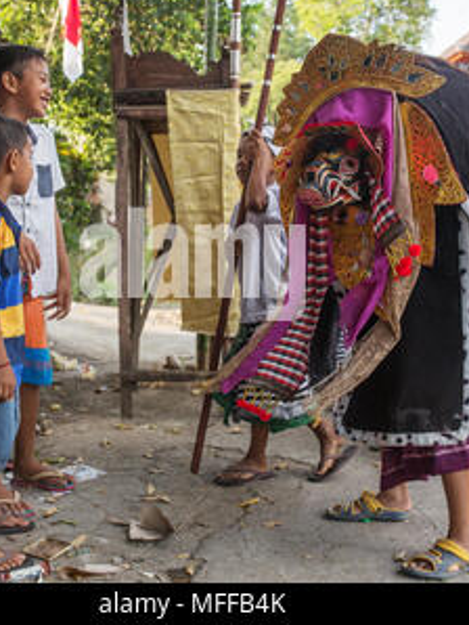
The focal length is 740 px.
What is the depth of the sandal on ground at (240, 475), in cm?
345.7
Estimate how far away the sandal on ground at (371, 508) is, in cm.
299.6
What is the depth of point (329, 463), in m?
3.539
